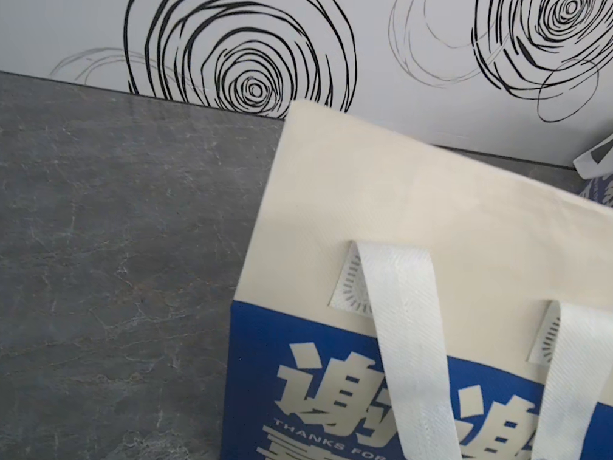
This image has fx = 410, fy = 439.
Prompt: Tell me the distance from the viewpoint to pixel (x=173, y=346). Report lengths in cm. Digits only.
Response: 35.6

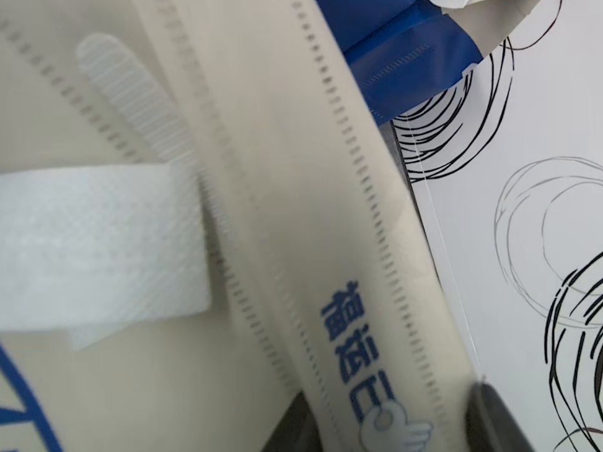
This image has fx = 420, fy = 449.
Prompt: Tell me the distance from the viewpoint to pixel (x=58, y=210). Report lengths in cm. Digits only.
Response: 9.0

